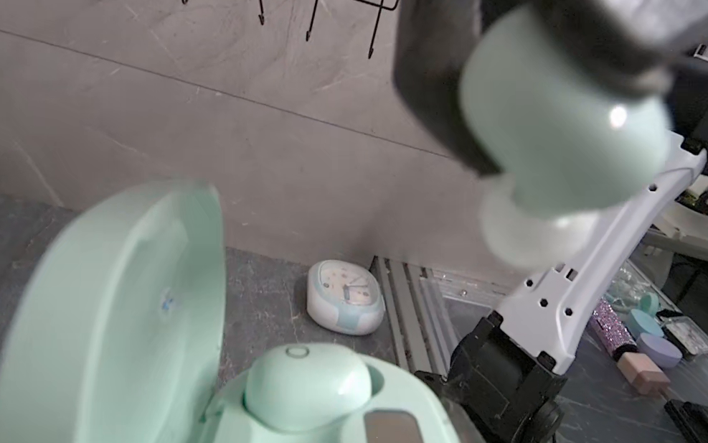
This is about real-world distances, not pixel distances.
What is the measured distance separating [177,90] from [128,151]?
112 millimetres

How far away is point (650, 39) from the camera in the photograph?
42 mm

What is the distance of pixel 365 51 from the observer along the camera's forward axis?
603 millimetres

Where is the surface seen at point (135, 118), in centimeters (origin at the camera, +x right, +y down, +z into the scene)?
(-29.6, -13.1, 62.5)

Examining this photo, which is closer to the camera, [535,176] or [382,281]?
[535,176]

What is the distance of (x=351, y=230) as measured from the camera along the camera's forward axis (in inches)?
28.65

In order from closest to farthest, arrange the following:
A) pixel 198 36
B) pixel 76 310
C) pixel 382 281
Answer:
pixel 76 310 < pixel 198 36 < pixel 382 281

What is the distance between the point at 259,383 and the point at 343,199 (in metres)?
0.624

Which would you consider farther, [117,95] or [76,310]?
[117,95]

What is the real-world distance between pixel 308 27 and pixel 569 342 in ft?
1.413

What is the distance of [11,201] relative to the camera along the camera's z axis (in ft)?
1.930

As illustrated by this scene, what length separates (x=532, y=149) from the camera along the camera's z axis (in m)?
0.048

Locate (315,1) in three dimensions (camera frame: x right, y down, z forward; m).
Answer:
(-0.048, -0.255, 0.567)

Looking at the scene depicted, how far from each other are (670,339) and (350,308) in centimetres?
54.7

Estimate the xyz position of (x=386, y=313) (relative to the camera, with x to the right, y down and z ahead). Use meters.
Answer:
(0.041, 0.108, 0.649)

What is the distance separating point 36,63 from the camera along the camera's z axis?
581mm

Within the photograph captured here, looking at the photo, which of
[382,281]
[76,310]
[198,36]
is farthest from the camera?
[382,281]

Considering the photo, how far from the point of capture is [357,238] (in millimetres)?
736

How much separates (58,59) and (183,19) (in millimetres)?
173

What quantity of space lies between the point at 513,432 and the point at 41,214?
22.50 inches

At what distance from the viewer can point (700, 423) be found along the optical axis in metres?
0.635

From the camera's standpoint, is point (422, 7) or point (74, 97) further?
point (74, 97)

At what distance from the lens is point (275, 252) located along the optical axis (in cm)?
73.6
